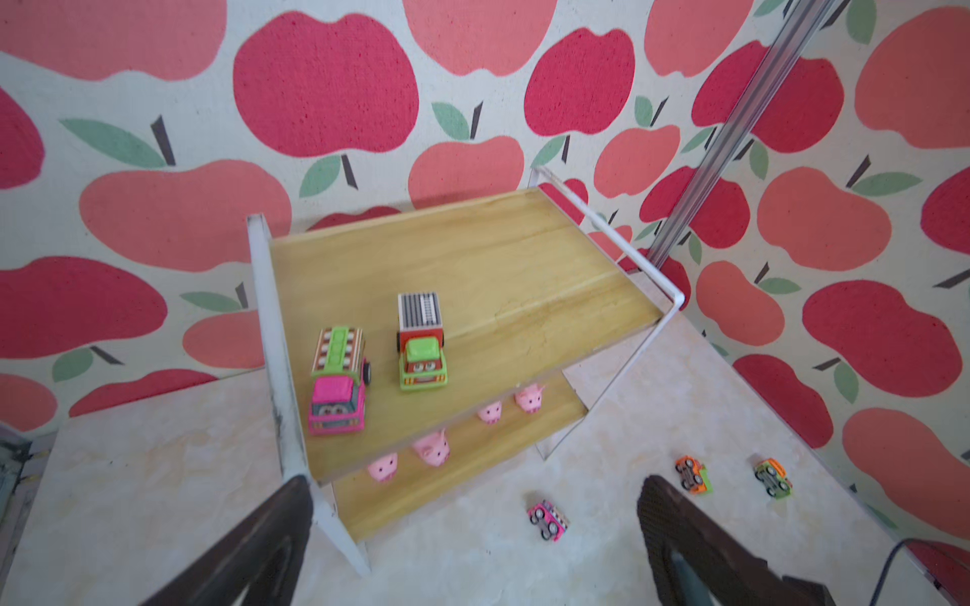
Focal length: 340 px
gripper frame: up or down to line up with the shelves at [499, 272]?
Down
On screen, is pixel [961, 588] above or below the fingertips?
Below
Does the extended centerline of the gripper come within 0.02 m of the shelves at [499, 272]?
No
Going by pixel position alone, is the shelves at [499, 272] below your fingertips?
No
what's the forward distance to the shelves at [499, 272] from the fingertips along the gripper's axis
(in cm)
21 cm
